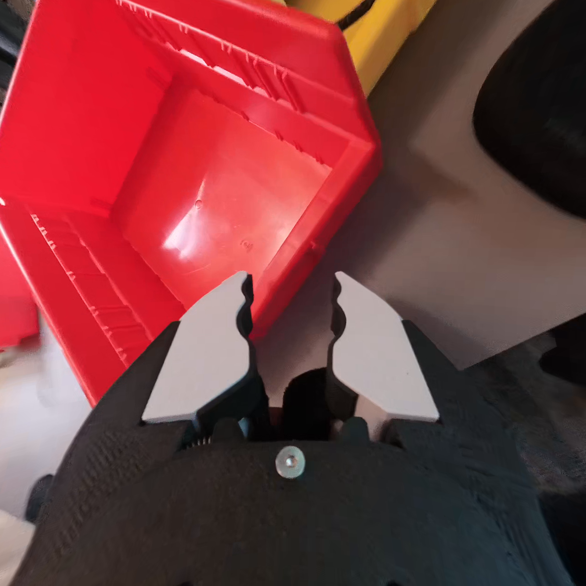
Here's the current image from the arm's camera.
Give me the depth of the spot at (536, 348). 64.0 cm
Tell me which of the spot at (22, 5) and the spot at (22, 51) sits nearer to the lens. the spot at (22, 51)
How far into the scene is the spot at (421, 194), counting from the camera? 16.6 cm
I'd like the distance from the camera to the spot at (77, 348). 16.3 cm
